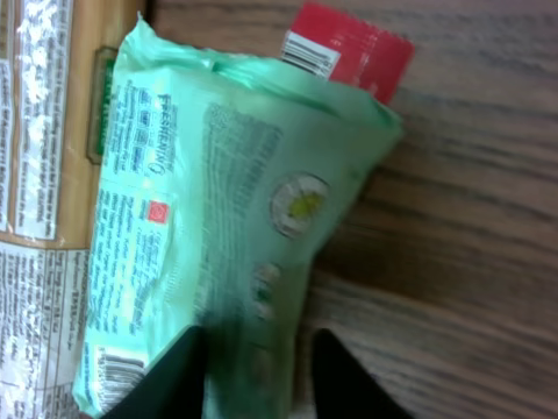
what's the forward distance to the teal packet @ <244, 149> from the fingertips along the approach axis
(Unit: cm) 1.5
